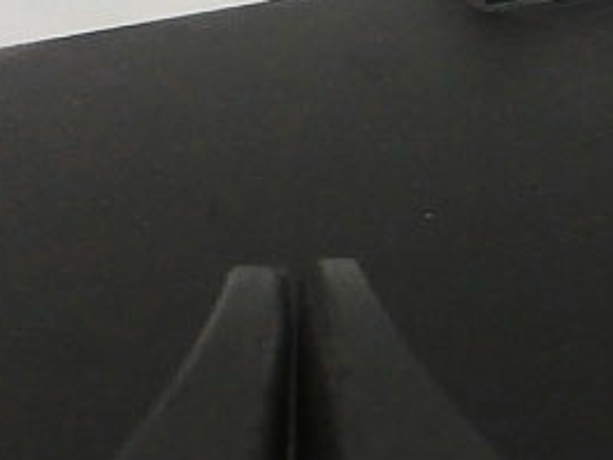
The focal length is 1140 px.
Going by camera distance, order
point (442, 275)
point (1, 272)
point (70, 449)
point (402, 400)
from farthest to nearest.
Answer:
point (1, 272), point (442, 275), point (70, 449), point (402, 400)

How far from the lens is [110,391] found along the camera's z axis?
49.4cm

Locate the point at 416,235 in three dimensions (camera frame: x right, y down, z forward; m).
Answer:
(0.052, 0.002, 0.554)

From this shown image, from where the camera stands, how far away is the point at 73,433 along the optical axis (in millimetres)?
476

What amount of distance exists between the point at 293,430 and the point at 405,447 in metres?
0.027

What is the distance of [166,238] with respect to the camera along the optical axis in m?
0.587

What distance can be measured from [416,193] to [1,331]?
0.693ft

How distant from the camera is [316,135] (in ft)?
2.156

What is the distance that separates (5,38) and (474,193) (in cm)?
43.8

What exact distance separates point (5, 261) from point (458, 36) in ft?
1.080

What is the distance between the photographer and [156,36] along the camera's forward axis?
0.835 metres

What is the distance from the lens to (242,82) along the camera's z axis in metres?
0.734

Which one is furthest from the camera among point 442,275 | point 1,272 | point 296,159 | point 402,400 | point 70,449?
point 296,159

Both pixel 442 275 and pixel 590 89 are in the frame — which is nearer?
pixel 442 275

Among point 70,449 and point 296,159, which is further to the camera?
point 296,159

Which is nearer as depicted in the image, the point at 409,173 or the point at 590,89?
the point at 409,173

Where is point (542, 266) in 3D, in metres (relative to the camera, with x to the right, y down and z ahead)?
(0.104, 0.015, 0.517)

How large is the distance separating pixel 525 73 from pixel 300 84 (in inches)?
5.51

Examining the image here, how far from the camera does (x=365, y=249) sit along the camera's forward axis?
1.808 feet

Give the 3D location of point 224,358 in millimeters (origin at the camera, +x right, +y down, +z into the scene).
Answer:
(-7, 10, 97)

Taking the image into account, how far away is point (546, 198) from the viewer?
0.563m

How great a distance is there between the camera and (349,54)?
0.749 m

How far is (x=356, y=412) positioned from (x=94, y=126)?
0.641 m
